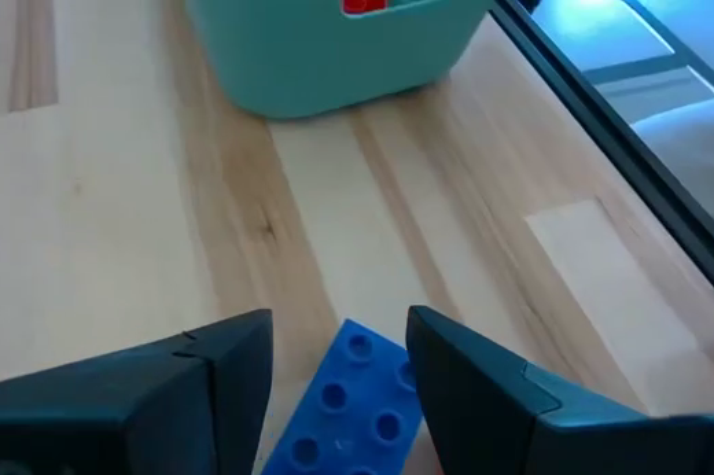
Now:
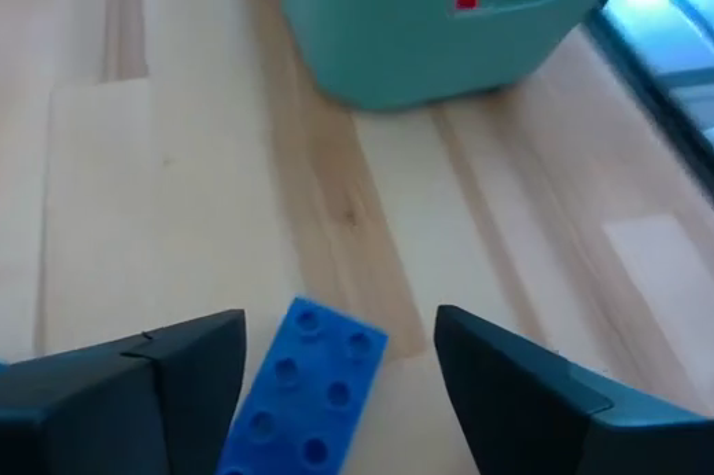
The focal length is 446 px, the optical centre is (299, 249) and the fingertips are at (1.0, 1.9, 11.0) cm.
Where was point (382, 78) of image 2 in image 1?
[288, 86]
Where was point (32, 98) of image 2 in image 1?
out of view
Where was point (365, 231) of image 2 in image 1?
[283, 244]
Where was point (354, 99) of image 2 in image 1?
[266, 109]
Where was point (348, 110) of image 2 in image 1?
[262, 120]
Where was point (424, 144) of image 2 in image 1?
[344, 149]
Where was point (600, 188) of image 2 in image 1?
[521, 179]
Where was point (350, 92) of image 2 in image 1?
[260, 102]
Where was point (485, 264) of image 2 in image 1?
[407, 267]
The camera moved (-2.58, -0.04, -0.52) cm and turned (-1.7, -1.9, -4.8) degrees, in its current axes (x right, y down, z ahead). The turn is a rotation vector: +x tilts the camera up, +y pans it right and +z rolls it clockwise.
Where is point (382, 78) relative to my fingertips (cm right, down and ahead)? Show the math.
Match in image 1: (288, 86)
Lens distortion: small
With the camera's turn undone = (288, 86) rotated by (1.7, 1.9, 4.8) degrees = (317, 71)
Parallax in x = 317 - 382 = -65 px
Pixels from centre = 317 - 299 = 18 px
Depth = (focal length * move right - pixels from centre * move ahead) / parallax = (446 * (-2.58) - 18 * (-0.52)) / (-65) = (-1150.68 - (-9.36)) / (-65) = -1141.32 / (-65) = 17.6 cm
Right of the camera = (x - centre x) * depth / focal length = (382 - 299) * 17.6 / 446 = 3.3 cm
Down from the camera = (y - centre y) * depth / focal length = (78 - 249) * 17.6 / 446 = -6.7 cm
Offset = (right, down, depth) - fingertips = (3.3, -6.7, 17.6) - (1.0, 1.9, 11.0) = (2.3, -8.6, 6.6) cm
Would closing now pinch that exact spot? no
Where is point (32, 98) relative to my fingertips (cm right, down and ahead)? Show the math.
Match in image 1: out of view, so can't triangulate
Estimated depth ≈ 19.9 cm
Right of the camera ≈ -12.1 cm
Down from the camera ≈ -6.9 cm
Offset = (right, down, depth) - fingertips = (-12.1, -6.9, 19.9) - (1.0, 1.9, 11.0) = (-13.1, -8.8, 8.9) cm
Would closing now pinch that exact spot? no
